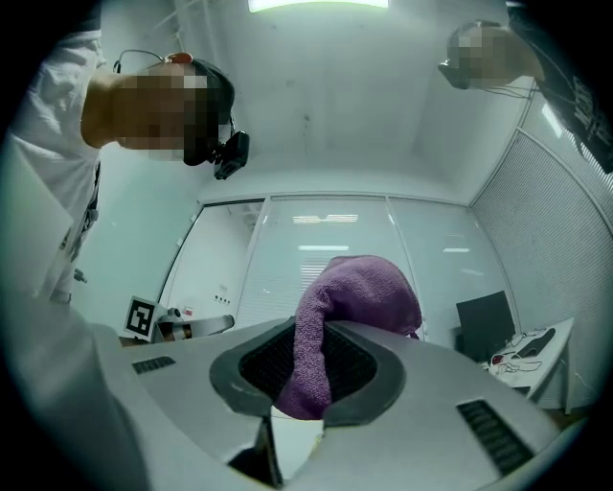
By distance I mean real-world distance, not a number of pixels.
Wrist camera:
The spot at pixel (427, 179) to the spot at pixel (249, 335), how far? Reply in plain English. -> The direct distance between the spot at pixel (427, 179) and the spot at pixel (249, 335) works out to 2.59 m.
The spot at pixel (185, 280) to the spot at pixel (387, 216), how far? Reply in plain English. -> The direct distance between the spot at pixel (185, 280) and the spot at pixel (387, 216) works out to 2.36 m.
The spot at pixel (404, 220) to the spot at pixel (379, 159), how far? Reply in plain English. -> The direct distance between the spot at pixel (404, 220) and the spot at pixel (379, 159) works out to 1.32 m.
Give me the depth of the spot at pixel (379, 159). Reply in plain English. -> Relative to the camera, the spot at pixel (379, 159) sits at a depth of 1.96 m.
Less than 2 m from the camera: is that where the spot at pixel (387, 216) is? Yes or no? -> Yes
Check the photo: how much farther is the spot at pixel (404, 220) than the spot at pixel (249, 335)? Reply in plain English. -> Behind the spot at pixel (249, 335), at a greater camera distance, sits the spot at pixel (404, 220), by 1.19 m.
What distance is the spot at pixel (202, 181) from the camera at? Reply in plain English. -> The distance from the camera to the spot at pixel (202, 181) is 1.66 m.
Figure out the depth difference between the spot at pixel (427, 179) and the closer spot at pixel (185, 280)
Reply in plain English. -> The difference in camera distance, the spot at pixel (427, 179) minus the spot at pixel (185, 280), is 0.26 m.
